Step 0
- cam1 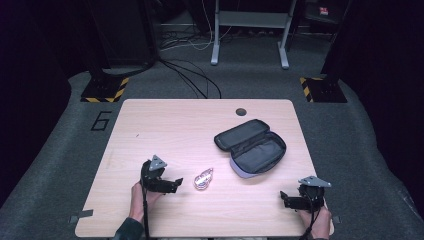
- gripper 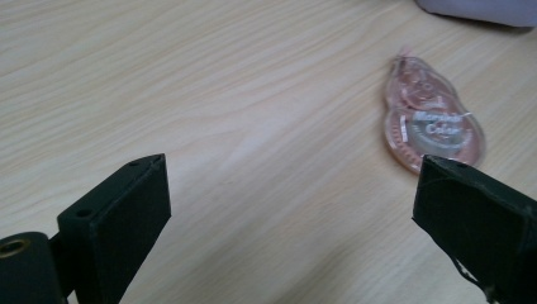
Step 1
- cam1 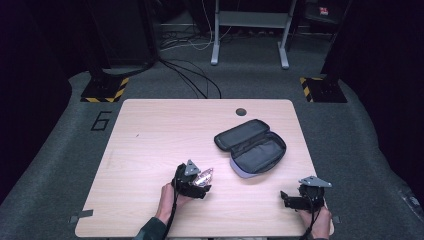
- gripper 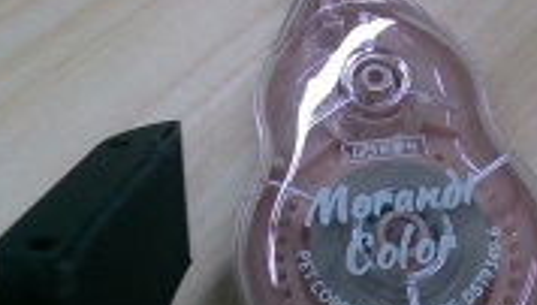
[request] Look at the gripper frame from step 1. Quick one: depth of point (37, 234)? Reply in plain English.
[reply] I'd estimate 7.0 centimeters.
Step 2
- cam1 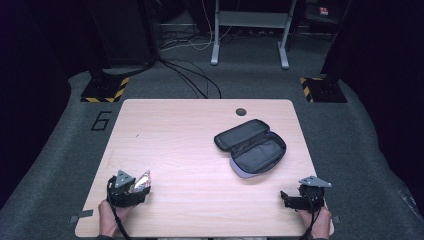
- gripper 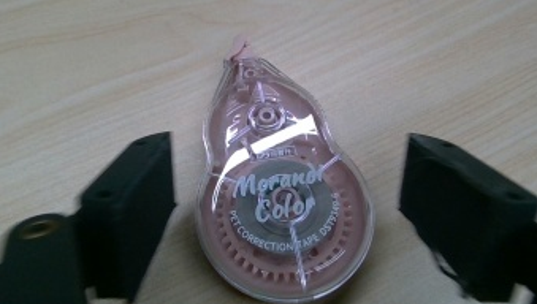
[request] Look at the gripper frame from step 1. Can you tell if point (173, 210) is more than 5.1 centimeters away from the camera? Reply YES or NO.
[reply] YES
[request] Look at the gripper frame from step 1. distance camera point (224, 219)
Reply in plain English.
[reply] That's 11.9 centimeters.
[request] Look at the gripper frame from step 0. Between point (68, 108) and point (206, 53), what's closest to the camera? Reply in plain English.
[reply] Closer: point (68, 108)
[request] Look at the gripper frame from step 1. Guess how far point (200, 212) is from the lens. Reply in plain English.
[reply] The camera is 12.0 centimeters from point (200, 212).
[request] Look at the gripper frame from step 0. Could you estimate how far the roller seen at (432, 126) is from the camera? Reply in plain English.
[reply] It's roughly 15.1 centimeters from the lens.
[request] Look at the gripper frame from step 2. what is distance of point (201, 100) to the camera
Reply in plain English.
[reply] 13.0 centimeters.
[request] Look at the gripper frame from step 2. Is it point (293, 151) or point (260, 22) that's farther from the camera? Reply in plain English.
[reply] Looks like point (260, 22).
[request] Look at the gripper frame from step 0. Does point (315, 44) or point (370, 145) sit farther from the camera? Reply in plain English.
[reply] It would be point (315, 44).
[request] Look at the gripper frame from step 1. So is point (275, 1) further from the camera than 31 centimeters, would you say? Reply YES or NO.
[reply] NO
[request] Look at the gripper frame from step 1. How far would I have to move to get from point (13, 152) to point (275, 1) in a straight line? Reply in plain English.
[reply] Around 5.9 centimeters.
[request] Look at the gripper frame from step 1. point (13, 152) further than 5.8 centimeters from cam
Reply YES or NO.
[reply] YES
